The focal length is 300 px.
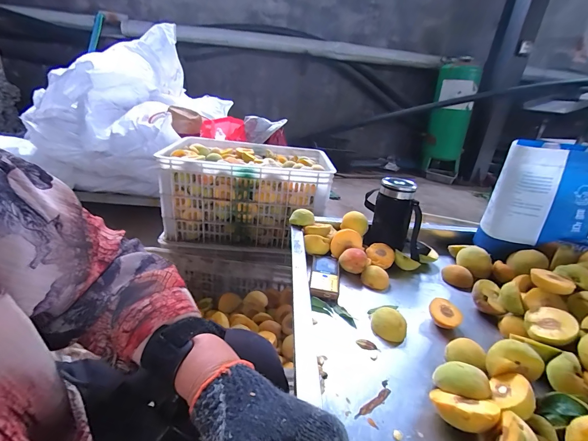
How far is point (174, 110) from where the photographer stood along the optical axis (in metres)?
1.44

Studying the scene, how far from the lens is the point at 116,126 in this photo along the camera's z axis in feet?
4.55

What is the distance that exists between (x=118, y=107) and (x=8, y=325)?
170.3 centimetres

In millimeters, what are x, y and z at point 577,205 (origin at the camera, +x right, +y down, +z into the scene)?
(575, -30, 602)

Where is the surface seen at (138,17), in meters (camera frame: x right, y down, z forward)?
(-1.159, -1.519, 2.219)

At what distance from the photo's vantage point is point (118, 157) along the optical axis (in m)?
1.43

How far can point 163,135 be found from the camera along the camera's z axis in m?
1.28

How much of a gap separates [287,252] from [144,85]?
1.34 metres

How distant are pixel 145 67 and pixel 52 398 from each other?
190.0 cm

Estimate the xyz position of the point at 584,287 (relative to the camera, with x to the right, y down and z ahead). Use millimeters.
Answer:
(480, 111, 491)

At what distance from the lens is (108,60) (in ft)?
4.81

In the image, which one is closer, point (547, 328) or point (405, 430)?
point (405, 430)

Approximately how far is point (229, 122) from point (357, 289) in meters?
1.19

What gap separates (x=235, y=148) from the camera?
1069mm

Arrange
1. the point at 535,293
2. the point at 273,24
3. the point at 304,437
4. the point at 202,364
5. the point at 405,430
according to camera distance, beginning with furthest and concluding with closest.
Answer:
the point at 273,24, the point at 535,293, the point at 405,430, the point at 202,364, the point at 304,437

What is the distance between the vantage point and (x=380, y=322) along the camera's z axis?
47.7cm

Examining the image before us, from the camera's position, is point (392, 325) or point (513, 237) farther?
point (513, 237)

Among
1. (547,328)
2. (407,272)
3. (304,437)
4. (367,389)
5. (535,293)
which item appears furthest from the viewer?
(407,272)

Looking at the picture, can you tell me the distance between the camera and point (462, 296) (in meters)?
0.60

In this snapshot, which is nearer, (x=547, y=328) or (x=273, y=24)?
(x=547, y=328)

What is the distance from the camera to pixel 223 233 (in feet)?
2.98

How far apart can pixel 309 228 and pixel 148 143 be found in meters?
1.02

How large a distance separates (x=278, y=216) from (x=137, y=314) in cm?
66.7
